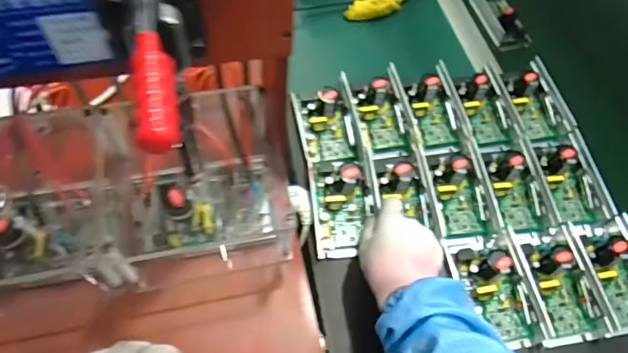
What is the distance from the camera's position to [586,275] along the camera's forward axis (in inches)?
21.75

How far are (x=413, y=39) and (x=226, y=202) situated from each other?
1.875 ft

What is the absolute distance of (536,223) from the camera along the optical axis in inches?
24.27

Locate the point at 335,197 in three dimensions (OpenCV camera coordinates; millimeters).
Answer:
(27, 26, 593)

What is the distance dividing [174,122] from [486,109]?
57.1cm

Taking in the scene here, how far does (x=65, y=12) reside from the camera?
27.8 centimetres

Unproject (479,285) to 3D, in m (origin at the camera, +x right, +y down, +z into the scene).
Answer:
(0.196, 0.129, 0.566)

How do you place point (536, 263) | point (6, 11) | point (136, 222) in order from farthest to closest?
point (536, 263) → point (136, 222) → point (6, 11)

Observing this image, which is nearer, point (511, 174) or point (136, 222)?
point (136, 222)

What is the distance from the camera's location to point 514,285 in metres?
0.57

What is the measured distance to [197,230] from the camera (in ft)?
1.56

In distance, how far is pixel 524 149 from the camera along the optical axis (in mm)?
640

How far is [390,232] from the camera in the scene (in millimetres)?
503

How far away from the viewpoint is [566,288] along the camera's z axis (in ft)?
1.87

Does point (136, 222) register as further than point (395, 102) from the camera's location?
No

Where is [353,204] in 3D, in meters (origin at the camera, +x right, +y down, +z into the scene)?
(0.049, 0.035, 0.593)

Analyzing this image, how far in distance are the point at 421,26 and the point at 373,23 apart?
0.09 meters

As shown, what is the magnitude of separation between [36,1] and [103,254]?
18.4 cm

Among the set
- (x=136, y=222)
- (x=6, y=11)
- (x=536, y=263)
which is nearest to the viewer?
(x=6, y=11)

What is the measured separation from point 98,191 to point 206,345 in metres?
0.18

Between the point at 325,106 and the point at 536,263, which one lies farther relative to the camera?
the point at 325,106

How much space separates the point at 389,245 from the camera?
0.49m

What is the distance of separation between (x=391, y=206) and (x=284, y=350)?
19.4cm
